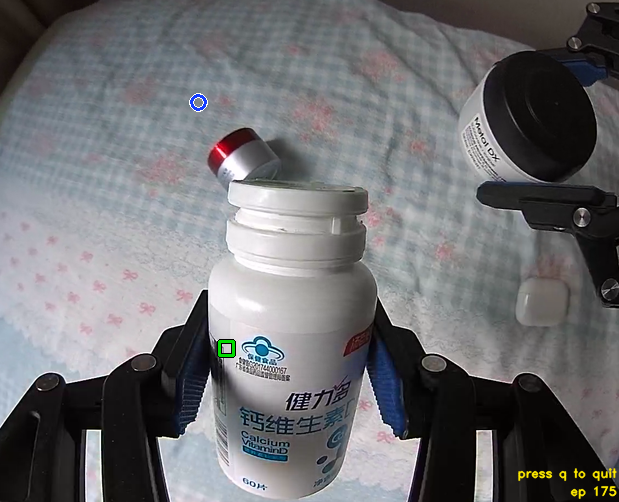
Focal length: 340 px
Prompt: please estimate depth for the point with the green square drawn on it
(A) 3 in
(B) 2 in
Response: A

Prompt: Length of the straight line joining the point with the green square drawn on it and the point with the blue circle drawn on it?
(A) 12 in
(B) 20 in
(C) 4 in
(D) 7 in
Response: A

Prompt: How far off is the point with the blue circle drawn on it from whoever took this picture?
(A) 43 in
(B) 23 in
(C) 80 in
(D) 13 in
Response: D

